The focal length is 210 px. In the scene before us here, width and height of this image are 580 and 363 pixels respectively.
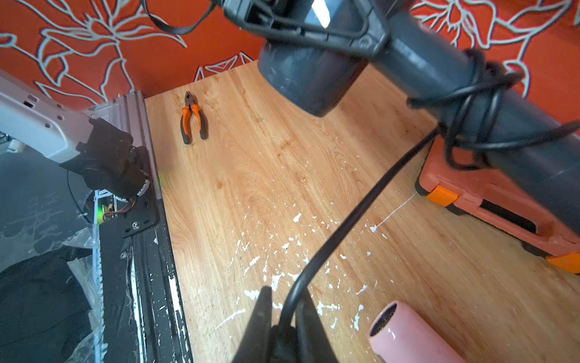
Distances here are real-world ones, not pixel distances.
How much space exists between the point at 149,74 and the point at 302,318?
0.721m

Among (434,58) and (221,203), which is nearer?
(434,58)

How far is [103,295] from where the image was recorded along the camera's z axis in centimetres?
34.0

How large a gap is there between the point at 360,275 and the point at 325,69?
0.316 m

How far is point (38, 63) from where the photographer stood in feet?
1.494

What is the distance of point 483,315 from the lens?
32.2cm

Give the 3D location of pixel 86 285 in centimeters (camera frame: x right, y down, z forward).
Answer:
(-34.8, 16.6, 34.7)

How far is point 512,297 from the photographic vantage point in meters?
0.332

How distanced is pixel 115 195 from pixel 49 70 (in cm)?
36.4

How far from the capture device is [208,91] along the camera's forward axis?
0.578m

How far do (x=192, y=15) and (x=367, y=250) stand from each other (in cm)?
66.0

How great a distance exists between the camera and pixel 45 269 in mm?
361

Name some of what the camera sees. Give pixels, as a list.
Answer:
- cord (356, 209)

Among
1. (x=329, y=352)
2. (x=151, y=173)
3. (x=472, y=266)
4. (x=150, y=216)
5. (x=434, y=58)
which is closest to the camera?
(x=329, y=352)

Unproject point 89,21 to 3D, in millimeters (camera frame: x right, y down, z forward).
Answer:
(-448, -332, 445)

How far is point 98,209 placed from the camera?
1.353 feet

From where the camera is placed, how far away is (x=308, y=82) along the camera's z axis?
143 millimetres

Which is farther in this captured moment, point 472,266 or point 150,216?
point 150,216
